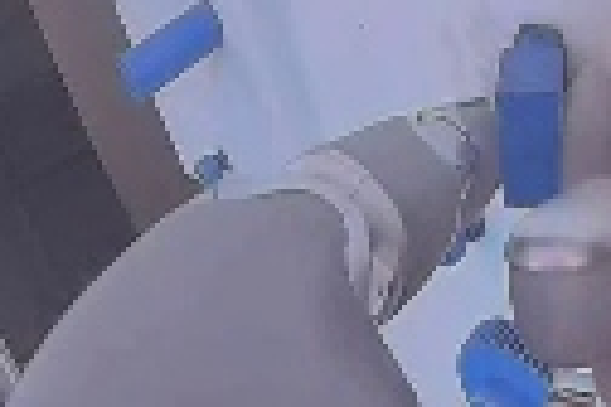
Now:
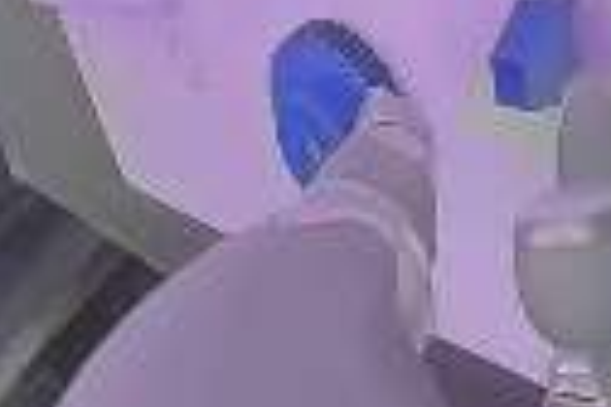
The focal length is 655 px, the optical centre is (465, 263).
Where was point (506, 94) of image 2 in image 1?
out of view
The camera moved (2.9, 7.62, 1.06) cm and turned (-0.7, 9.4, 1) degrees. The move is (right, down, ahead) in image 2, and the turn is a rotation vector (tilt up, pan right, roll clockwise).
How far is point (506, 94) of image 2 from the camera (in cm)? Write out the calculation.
Same point in image 1: out of view, so can't triangulate
Estimated depth ≈ 14.7 cm
